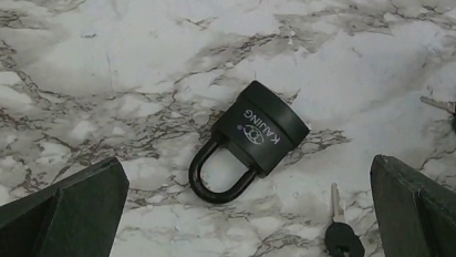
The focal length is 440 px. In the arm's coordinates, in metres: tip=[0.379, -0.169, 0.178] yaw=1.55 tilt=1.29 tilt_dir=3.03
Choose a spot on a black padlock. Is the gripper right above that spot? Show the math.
Black padlock: at (251, 137)
Where the gripper would land: (185, 230)
Error right in the picture ≈ 0.039 m
Error up in the picture ≈ 0.060 m
Picture right, in the arm's axes = (cos(yaw), sin(yaw)) = (cos(1.55), sin(1.55)) = (0.021, 1.000)
Picture up, in the arm's axes = (-sin(yaw), cos(yaw)) = (-1.000, 0.021)
Move = error right * picture right + error up * picture up = 0.039 * (0.021, 1.000) + 0.060 * (-1.000, 0.021) = (-0.059, 0.040) m
Goal = tip + move = (0.379, -0.169) + (-0.059, 0.040) = (0.320, -0.129) m
Length of the move = sqrt((-0.059)^2 + 0.040^2) = 0.071 m
Lined up (within 0.02 m)? 0.071 >= 0.02, so no
